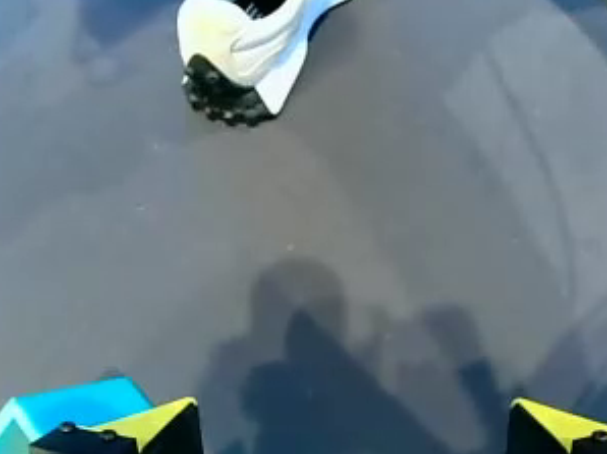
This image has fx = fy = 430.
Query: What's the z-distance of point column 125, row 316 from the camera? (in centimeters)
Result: 32.4 centimeters
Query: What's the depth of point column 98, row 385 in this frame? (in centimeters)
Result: 26.9 centimeters
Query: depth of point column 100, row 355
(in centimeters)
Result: 31.8 centimeters
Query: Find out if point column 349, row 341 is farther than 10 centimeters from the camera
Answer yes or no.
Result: Yes
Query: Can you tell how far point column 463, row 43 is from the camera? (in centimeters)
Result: 36.8 centimeters
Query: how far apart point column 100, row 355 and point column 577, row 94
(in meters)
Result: 0.501 meters
